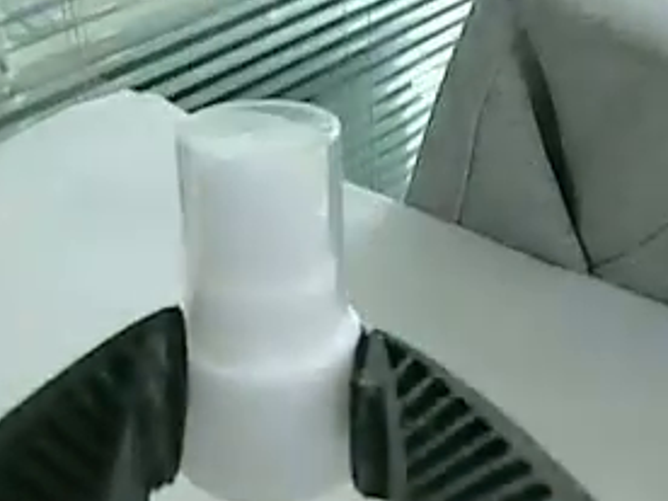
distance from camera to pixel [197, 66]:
97cm
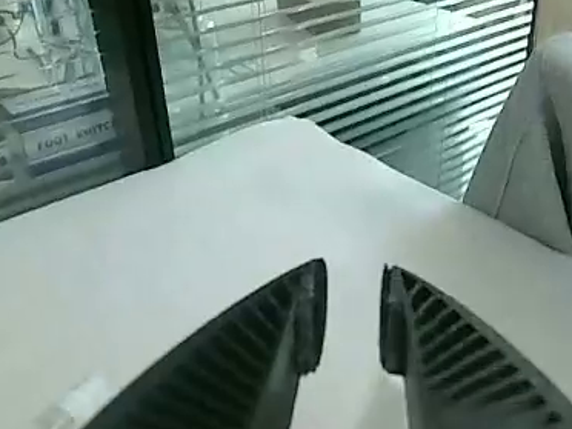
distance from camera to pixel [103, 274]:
62cm
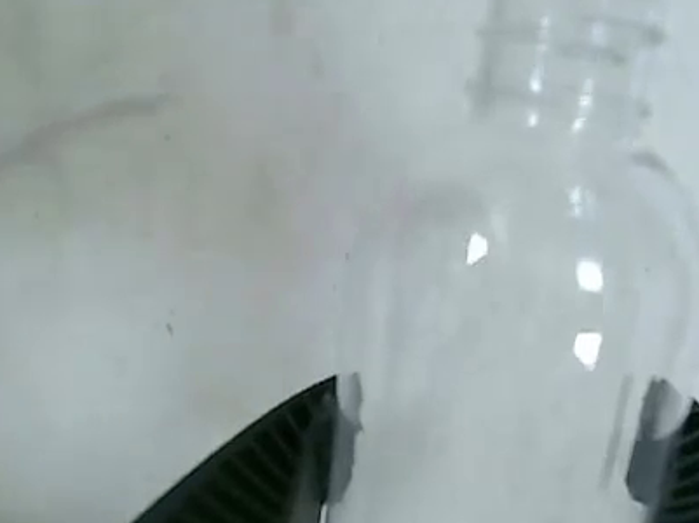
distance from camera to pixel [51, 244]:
18cm
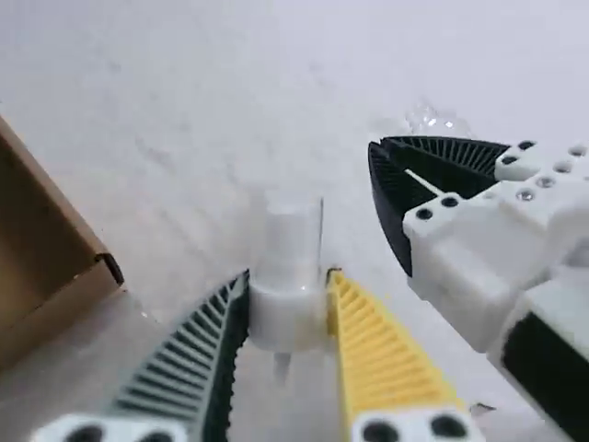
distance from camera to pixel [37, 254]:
22cm
